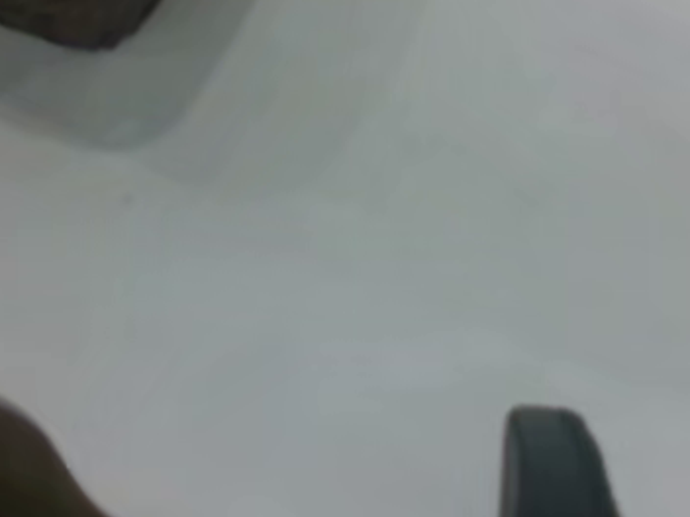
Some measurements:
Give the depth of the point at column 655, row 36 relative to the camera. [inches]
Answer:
19.1 in
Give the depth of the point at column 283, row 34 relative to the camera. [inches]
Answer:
18.8 in
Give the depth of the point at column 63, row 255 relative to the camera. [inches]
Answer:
17.3 in
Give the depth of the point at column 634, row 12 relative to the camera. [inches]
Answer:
19.2 in
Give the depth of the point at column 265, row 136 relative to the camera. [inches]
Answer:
18.1 in
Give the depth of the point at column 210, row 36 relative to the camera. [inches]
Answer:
18.7 in
